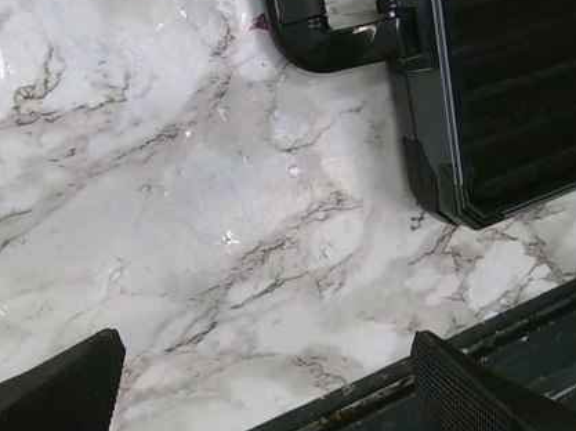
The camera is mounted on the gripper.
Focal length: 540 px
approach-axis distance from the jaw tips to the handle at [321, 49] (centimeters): 16
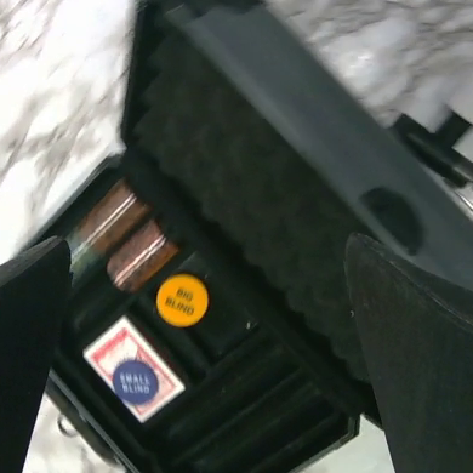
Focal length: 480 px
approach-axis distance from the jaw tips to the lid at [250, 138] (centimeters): 11
